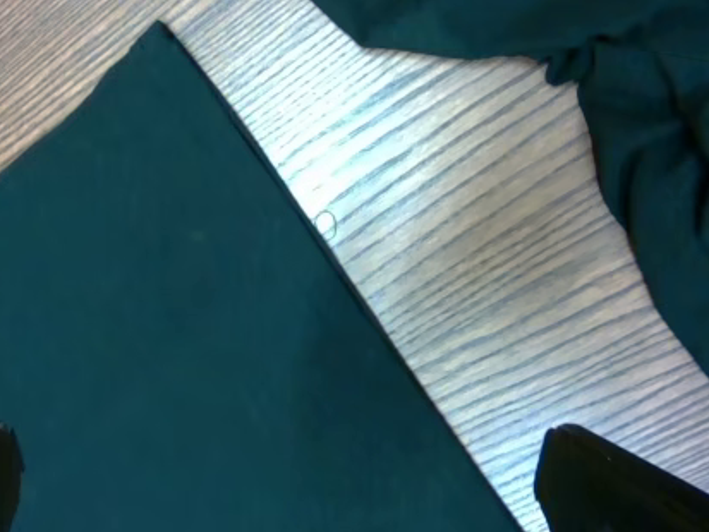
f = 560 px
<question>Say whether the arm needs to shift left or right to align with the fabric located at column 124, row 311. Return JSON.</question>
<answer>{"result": "left"}</answer>
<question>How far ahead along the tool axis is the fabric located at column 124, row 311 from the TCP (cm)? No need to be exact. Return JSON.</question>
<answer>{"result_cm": 20}</answer>
